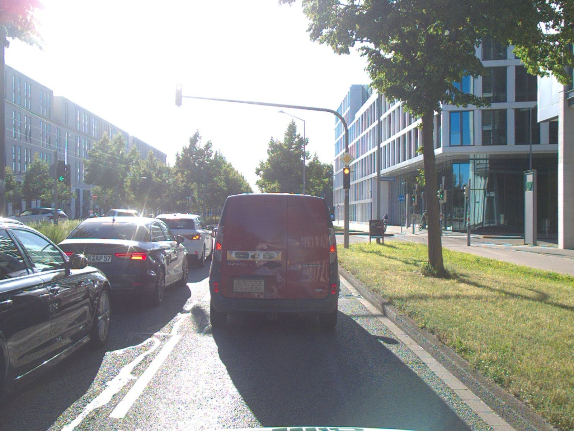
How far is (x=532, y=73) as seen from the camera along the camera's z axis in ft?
48.0

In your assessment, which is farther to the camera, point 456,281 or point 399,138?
point 399,138

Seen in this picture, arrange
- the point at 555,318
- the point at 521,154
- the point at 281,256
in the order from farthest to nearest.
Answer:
the point at 521,154 → the point at 555,318 → the point at 281,256

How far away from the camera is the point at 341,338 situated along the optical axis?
23.9 ft

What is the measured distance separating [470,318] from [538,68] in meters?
7.24

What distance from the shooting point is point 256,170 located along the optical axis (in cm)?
6962

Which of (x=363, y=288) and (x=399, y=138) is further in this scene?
(x=399, y=138)

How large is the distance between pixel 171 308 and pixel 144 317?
84 centimetres

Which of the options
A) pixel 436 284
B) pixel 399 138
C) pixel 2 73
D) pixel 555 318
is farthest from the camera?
pixel 399 138

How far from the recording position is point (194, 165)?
67468 mm

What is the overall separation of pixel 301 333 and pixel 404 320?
1651 millimetres

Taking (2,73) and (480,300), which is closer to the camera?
(480,300)

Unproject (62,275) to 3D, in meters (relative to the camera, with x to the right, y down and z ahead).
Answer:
(-2.15, 0.55, 5.55)

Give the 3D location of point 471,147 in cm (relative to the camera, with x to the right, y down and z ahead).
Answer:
(1567, -549, 4907)

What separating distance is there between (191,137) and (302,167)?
1417cm

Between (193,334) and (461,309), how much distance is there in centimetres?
395

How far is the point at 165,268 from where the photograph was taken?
32.8 feet

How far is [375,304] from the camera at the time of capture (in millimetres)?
10242

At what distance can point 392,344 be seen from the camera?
7020mm

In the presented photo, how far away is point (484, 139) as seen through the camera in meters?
49.2

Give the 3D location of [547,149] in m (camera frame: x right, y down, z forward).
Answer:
(21.53, -5.22, 47.88)

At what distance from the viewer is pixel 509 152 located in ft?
160

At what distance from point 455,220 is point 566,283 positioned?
41745mm
